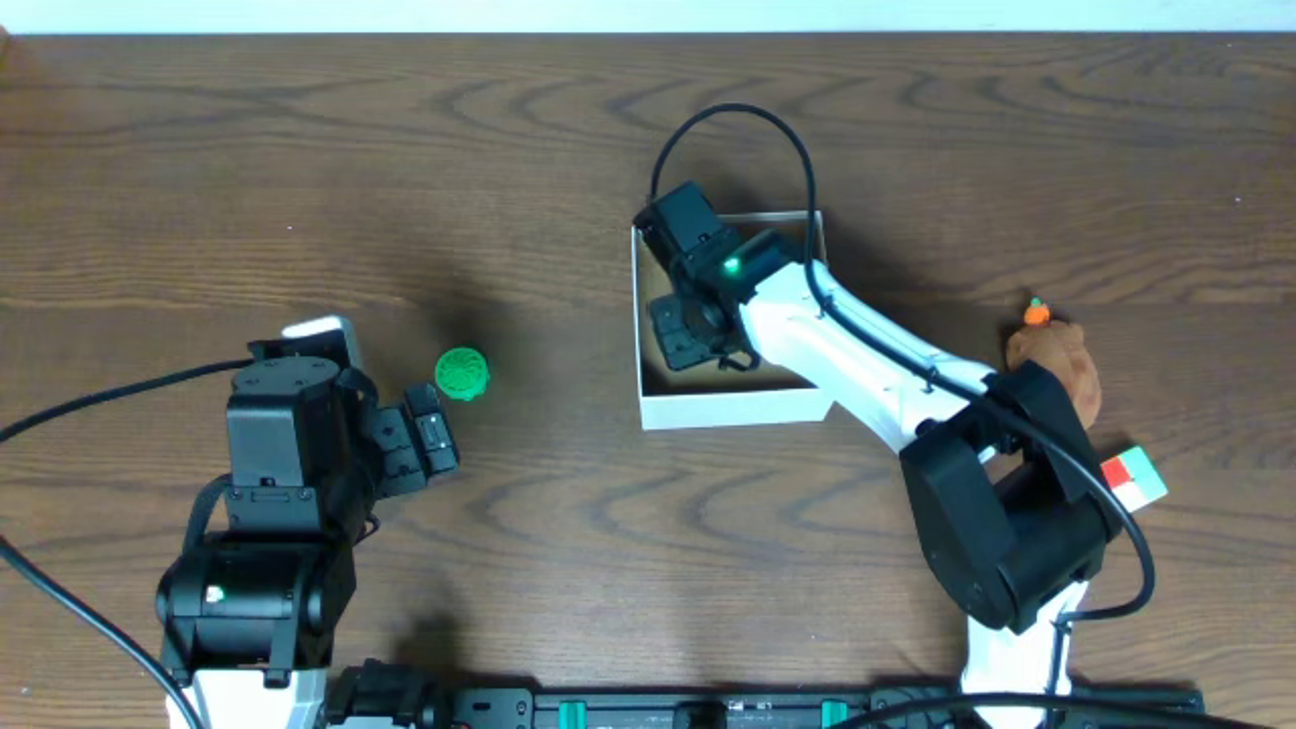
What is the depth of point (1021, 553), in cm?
49.4
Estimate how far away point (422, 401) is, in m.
0.642
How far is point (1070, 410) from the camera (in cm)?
48.8
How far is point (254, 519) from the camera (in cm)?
50.0
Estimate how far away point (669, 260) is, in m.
0.727
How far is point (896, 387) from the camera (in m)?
0.523
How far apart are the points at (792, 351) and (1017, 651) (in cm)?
22.9
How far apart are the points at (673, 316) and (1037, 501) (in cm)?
38.6
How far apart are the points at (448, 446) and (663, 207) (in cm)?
23.8
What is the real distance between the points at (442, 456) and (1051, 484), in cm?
39.3
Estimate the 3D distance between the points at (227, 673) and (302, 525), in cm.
8.5
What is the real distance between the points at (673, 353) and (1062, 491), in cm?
38.0
